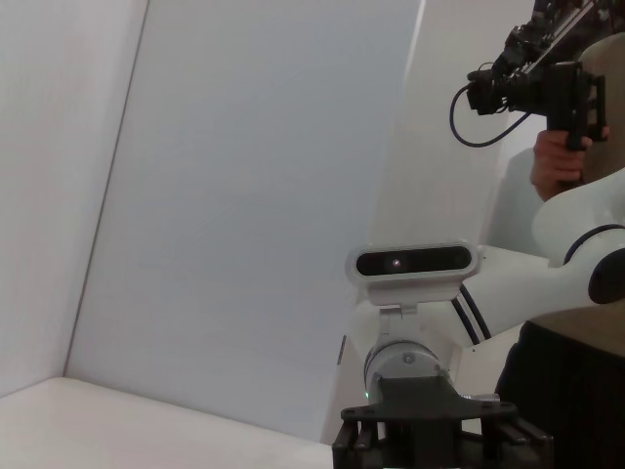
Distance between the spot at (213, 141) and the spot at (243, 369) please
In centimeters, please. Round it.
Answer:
Straight line: 33 centimeters.
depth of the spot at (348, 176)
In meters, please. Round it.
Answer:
It's 0.84 meters away.
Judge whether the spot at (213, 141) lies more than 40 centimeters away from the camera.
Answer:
yes
